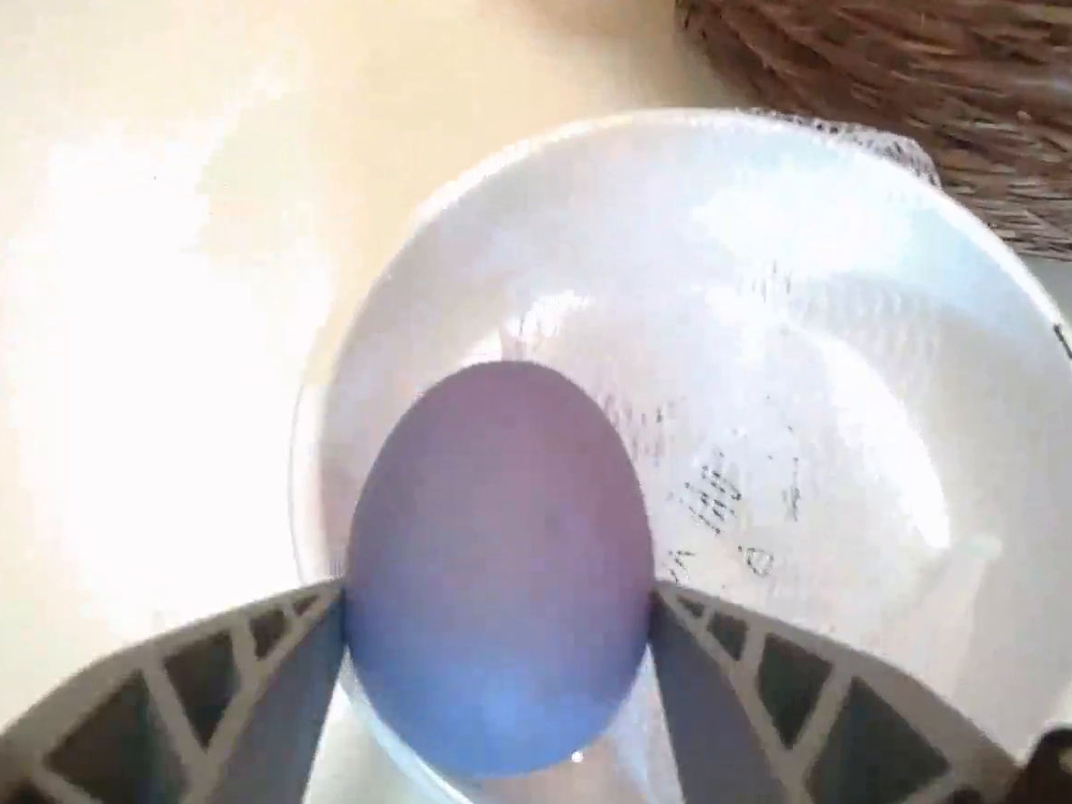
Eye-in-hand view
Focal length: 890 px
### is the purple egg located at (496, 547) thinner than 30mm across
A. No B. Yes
A

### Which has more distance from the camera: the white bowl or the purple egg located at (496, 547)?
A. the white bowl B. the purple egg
A

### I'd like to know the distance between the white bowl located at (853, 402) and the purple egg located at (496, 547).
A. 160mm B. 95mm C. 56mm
B

